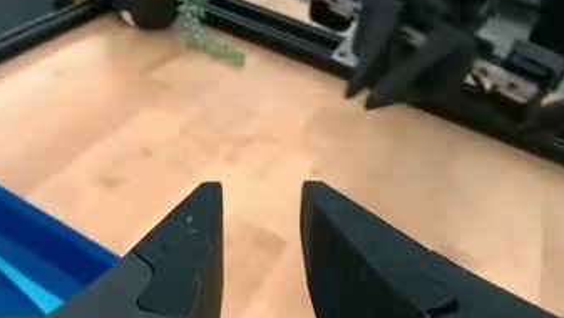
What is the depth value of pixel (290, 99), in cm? 59.8 cm
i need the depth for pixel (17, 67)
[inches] 20.8 in
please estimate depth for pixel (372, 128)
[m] 0.593 m
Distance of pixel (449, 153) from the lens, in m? 0.589 m
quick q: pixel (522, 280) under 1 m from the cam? yes
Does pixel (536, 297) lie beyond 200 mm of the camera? yes
